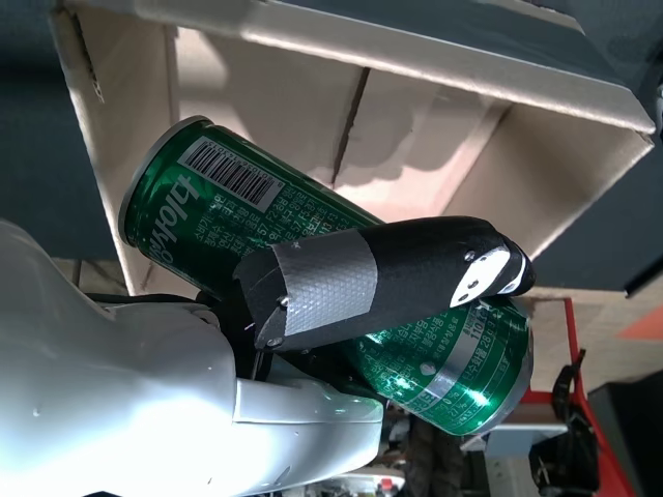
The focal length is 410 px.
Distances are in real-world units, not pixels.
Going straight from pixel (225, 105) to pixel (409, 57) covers 0.147 meters.
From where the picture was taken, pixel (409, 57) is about 0.145 meters away.
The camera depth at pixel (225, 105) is 0.254 meters.
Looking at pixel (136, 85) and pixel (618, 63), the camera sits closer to pixel (136, 85).
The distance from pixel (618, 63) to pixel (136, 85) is 0.262 meters.
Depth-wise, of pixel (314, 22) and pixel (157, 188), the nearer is pixel (157, 188).
